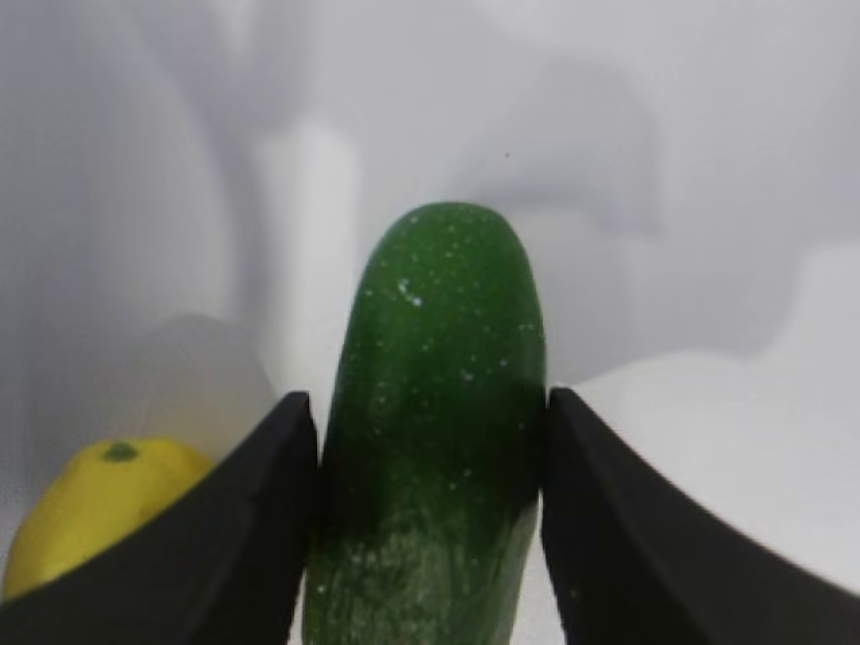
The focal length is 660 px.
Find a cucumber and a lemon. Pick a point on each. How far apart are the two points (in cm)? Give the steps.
Cucumber: at (427, 500), depth ≈ 10.6 cm
Lemon: at (114, 484), depth ≈ 13.4 cm
Difference in the image plane ≈ 6.3 cm
Depth difference = 13.4 − 10.6 = 2.8 cm
Straight-line distance = √(difference in the image plane² + depth difference²) = √(6.3² + 2.8²) = 6.9 cm
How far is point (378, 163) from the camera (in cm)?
14.5
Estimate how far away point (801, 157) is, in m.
0.126
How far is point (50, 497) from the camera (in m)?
0.137
